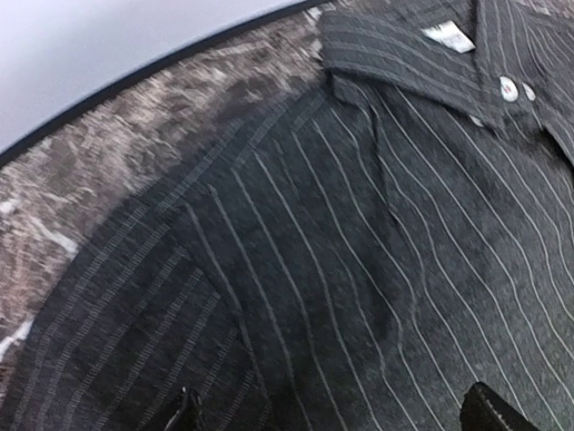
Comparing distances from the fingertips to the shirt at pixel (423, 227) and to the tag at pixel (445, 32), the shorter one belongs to the shirt.
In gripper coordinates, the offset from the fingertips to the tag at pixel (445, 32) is 7.6 cm to the right, 10.0 cm up and 19.3 cm forward.
